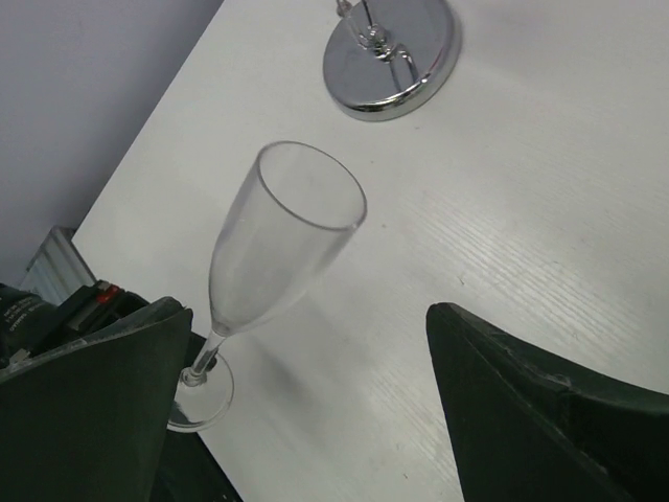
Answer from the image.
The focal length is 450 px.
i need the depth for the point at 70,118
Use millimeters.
625 mm
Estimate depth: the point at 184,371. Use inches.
12.6 in
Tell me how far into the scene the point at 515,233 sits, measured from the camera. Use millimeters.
382 mm
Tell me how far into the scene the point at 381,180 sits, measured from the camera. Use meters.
0.450 m
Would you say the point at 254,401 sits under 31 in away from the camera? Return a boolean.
true
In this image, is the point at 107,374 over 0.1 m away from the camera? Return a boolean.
false
